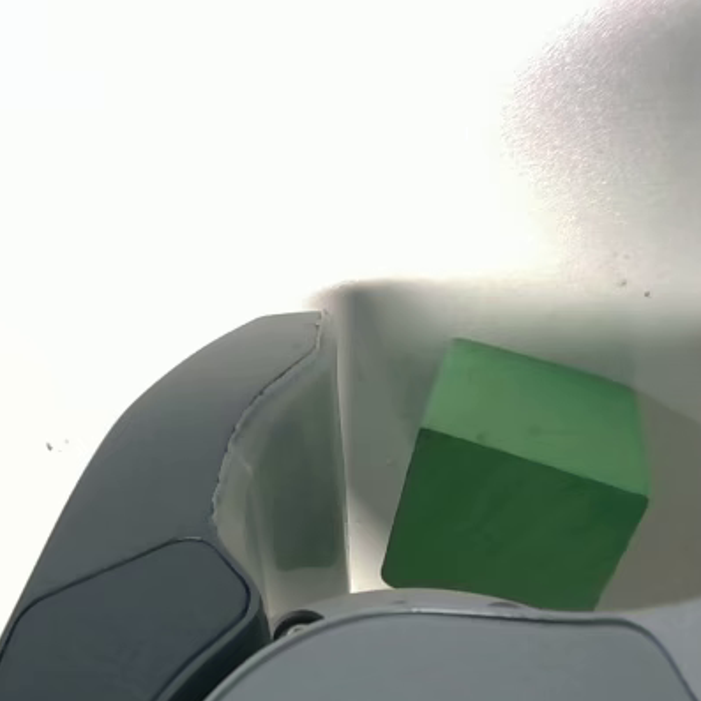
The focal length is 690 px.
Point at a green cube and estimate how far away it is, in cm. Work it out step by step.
Pixel: (525, 477)
Edges: (411, 457), (639, 520)
Span in the image = √((639 - 411)² + (520 - 457)²) = 237 px
True span ≈ 4.0 cm
Depth = focal length × true span / span in the image = 690 × 4.0 / 237 = 11.6 cm
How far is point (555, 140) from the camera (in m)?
0.129
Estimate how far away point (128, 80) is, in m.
0.150
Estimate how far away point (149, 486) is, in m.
0.083
